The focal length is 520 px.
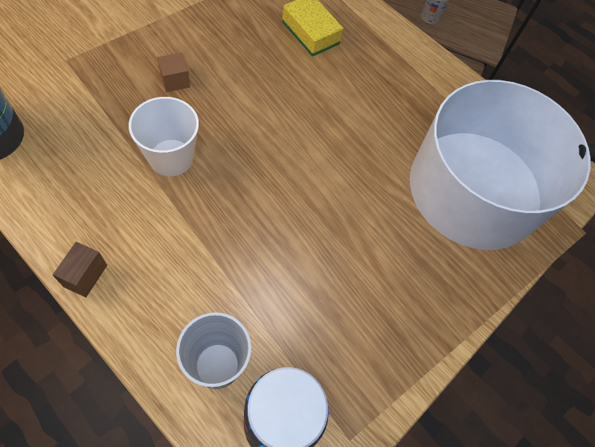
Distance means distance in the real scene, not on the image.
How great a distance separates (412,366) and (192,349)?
0.26 m

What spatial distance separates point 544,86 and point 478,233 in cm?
170.4

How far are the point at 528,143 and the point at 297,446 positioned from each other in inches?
21.50

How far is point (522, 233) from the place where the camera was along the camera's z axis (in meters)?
0.67

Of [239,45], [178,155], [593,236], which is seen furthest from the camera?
[593,236]

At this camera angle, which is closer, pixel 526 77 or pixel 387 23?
pixel 387 23

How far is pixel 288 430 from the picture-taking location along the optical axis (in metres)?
0.46

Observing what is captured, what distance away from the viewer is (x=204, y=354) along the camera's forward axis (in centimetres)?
60.7

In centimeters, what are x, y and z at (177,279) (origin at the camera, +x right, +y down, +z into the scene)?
(-15.0, 7.0, 64.8)

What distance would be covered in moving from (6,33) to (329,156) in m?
0.53

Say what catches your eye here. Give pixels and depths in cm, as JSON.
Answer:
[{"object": "jar", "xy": [285, 410], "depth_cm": 46.5}, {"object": "cup", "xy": [165, 133], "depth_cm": 72.1}, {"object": "sponge", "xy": [312, 25], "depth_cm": 81.5}, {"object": "block", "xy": [80, 269], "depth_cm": 59.8}]

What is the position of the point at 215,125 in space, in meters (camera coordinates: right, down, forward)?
(-0.120, -0.142, 0.756)

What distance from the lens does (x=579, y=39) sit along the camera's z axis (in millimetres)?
2230

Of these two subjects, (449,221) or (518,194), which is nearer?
(449,221)

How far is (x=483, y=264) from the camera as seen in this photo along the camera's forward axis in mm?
698

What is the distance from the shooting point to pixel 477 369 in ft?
5.09

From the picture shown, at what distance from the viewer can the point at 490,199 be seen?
741mm

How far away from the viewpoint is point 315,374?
24.11 inches
